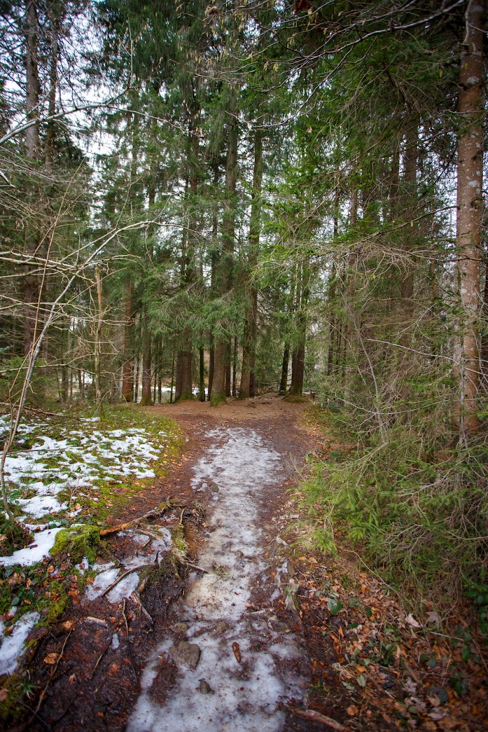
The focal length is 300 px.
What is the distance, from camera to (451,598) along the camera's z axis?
2.46 metres

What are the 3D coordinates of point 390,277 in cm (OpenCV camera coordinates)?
(212, -128, 436)

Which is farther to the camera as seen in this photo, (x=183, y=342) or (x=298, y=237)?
(x=183, y=342)

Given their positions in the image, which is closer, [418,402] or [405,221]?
[418,402]

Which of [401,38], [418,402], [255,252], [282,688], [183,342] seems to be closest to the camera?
[282,688]

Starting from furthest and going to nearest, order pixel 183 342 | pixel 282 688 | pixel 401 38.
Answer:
pixel 183 342
pixel 401 38
pixel 282 688

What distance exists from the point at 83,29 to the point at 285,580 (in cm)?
893

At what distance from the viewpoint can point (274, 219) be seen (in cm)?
445

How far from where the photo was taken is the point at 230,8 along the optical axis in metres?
3.98

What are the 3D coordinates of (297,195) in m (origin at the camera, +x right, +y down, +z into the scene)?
(0.72, -2.28, 4.04)

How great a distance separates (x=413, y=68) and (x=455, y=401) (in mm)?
3574

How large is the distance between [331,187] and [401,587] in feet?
14.9

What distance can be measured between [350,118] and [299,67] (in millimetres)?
927

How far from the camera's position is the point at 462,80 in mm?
3182

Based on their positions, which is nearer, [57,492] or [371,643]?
[371,643]

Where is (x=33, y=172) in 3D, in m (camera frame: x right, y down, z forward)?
(-3.11, -2.87, 4.46)

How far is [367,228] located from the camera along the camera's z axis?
11.8 ft

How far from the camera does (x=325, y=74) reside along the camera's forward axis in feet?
11.6

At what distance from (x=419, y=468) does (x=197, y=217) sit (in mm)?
10251

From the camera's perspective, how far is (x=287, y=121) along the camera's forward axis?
3500mm

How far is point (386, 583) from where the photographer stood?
112 inches

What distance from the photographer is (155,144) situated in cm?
1009

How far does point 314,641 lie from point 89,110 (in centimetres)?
673
